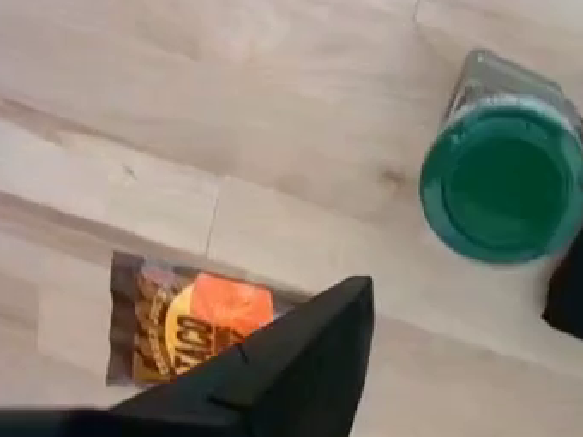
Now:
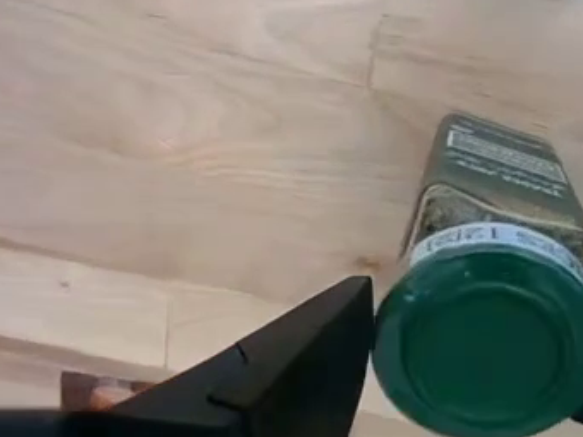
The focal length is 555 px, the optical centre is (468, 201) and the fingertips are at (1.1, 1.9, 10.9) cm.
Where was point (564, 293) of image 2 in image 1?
[566, 151]
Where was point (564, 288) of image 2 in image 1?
[566, 147]
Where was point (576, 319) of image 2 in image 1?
[574, 168]
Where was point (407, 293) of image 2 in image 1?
[453, 137]
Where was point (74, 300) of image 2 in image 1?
[136, 186]
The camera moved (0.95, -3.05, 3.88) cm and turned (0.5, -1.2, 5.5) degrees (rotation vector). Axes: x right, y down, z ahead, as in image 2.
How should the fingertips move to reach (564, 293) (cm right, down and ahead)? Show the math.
Match in image 1: (566, 151)
Lens distortion: small
With the camera's turn undone = (566, 151) rotated by (-0.5, 1.2, -5.5) degrees = (573, 146)
Shift in y = 146 - 293 = -147 px
Pixels from centre = 146 - 201 = -55 px
Depth = (focal length * move down - pixels from centre * move ahead) / shift = (555 * (-3.05) - (-55) * 3.88) / (-147) = (-1692.75 - (-213.4)) / (-147) = -1479.35 / (-147) = 10.1 cm
Right of the camera = (x - centre x) * depth / focal length = (564 - 468) * 10.1 / 555 = 1.7 cm
Down from the camera = (y - centre y) * depth / focal length = (293 - 201) * 10.1 / 555 = 1.7 cm
From the fingertips = (right, down, depth) - fingertips = (1.7, 1.7, 10.1) - (1.1, 1.9, 10.9) = (0.6, -0.2, -0.8) cm
If I closed now, would that point be between the fingertips? yes
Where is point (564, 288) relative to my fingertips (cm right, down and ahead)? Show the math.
Match in image 1: (566, 147)
Lens distortion: small
With the camera's turn undone = (566, 147) rotated by (-0.5, 1.2, -5.5) degrees = (573, 142)
Shift in y = 142 - 288 = -146 px
Pixels from centre = 142 - 201 = -59 px
Depth = (focal length * move down - pixels from centre * move ahead) / shift = (555 * (-3.05) - (-59) * 3.88) / (-146) = (-1692.75 - (-228.92)) / (-146) = -1463.83 / (-146) = 10.0 cm
Right of the camera = (x - centre x) * depth / focal length = (564 - 468) * 10.0 / 555 = 1.7 cm
Down from the camera = (y - centre y) * depth / focal length = (288 - 201) * 10.0 / 555 = 1.6 cm
From the fingertips = (right, down, depth) - fingertips = (1.7, 1.6, 10.0) - (1.1, 1.9, 10.9) = (0.6, -0.3, -0.9) cm
If I closed now, would that point be between the fingertips? yes
